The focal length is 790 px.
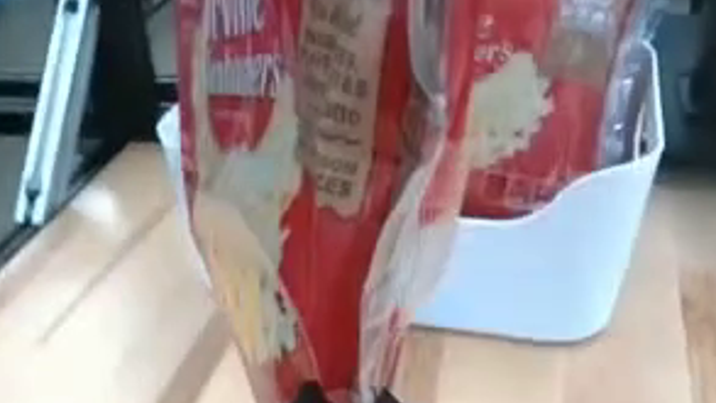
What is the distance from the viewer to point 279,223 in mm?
102

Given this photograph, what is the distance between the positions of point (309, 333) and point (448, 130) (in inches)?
1.18

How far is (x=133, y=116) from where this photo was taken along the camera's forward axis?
518 mm

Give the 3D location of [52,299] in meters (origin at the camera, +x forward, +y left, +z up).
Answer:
(0.370, 0.150, -0.048)

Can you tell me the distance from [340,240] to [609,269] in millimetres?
247

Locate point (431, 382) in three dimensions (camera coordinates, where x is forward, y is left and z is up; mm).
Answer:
(310, -28, -71)

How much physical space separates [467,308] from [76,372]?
0.547 ft

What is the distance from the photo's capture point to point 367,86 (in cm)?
9.6

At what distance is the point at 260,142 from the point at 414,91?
2.2cm

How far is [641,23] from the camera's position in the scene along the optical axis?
1.150 ft

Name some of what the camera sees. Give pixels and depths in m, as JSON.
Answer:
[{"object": "bag", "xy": [328, 108], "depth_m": 0.098}]

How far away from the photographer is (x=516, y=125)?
0.349m

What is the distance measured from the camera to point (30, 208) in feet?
1.457

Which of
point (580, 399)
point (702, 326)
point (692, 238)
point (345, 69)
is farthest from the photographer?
point (692, 238)

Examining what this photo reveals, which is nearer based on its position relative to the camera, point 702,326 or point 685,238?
point 702,326

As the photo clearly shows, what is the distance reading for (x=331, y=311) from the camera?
9.7 centimetres

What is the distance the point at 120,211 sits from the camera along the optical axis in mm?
446

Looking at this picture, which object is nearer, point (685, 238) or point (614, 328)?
point (614, 328)
